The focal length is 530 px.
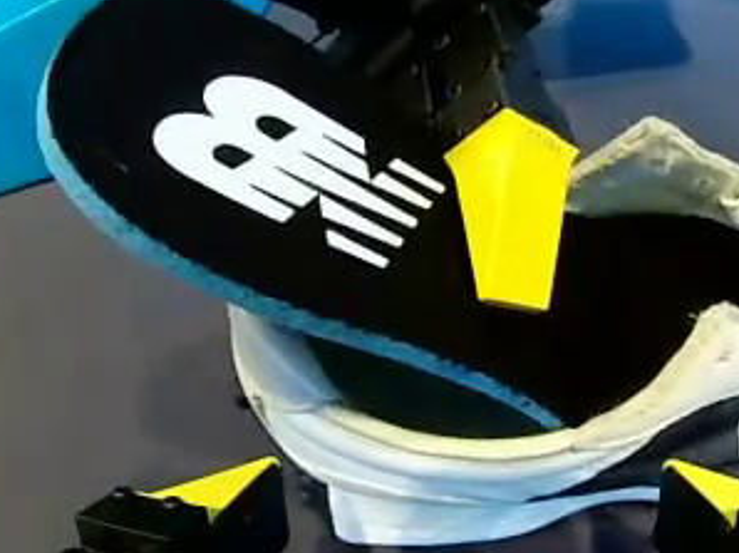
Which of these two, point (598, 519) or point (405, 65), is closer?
point (405, 65)

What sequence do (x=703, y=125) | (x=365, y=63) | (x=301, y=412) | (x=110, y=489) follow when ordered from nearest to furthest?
(x=301, y=412), (x=365, y=63), (x=110, y=489), (x=703, y=125)

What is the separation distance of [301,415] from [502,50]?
101mm

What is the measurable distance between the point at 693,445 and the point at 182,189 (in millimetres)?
135

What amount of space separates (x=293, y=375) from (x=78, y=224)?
0.957 feet

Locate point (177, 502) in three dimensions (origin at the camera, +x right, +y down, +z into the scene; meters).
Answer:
(-0.034, 0.037, 0.079)

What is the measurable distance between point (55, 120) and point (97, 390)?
0.735 feet

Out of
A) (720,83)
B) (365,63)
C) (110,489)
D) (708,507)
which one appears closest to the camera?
(708,507)

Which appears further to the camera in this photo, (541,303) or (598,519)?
(598,519)

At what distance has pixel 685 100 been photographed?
11.74 inches

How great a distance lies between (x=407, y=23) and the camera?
0.463ft

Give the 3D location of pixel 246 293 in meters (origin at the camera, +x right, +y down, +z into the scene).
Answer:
(-0.018, 0.002, 0.074)

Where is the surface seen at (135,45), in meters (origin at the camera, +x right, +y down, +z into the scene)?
(-0.042, -0.039, 0.079)

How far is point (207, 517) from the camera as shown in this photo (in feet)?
0.255

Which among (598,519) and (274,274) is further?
(598,519)

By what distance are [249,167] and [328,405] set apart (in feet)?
0.211

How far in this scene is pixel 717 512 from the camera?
0.214ft

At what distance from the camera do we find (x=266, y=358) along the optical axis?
0.417 ft

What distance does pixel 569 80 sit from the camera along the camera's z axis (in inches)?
12.91

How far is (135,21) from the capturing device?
81mm

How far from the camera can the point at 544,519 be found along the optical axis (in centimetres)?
16.6

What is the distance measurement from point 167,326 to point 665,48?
0.406 metres

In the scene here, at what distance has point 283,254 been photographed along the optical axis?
3.14 inches
